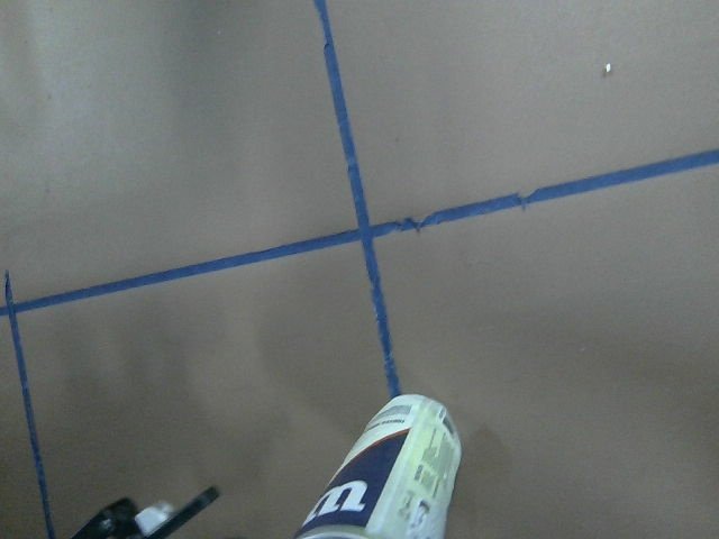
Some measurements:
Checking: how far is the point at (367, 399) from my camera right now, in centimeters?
approximately 44.6 cm
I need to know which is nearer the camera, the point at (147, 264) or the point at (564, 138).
the point at (564, 138)
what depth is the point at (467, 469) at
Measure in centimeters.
approximately 42.3 cm
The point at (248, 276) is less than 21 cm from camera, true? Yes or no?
no
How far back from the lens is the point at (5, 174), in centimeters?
approximately 54.7 cm
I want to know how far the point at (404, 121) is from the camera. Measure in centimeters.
approximately 42.7 cm
